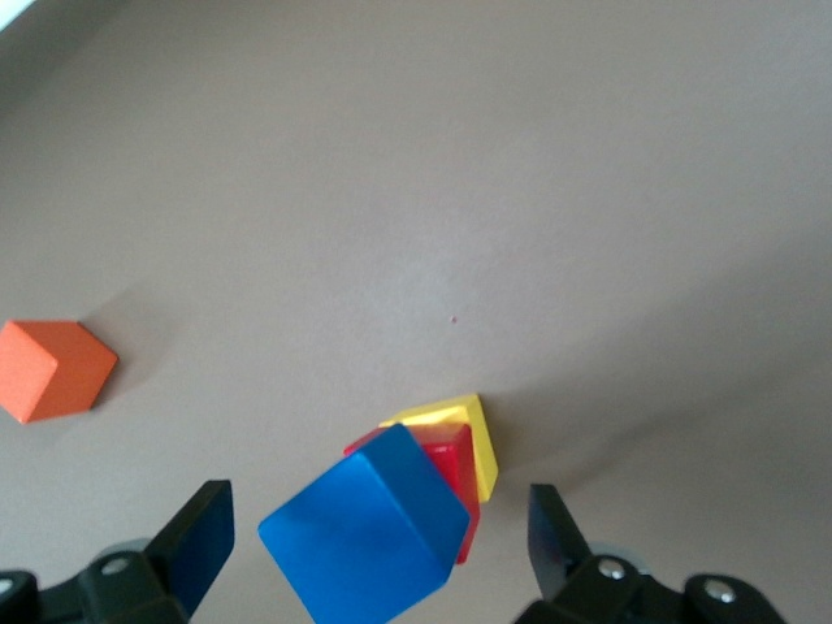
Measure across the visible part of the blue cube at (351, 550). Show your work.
True span ≈ 6.3 cm
Opposite edges: (295, 590), (448, 484)
Span in the image = √((448 - 295)² + (590 - 484)²) = 186 px
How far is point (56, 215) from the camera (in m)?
0.384
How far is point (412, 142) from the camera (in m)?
0.317
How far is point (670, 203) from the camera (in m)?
0.280
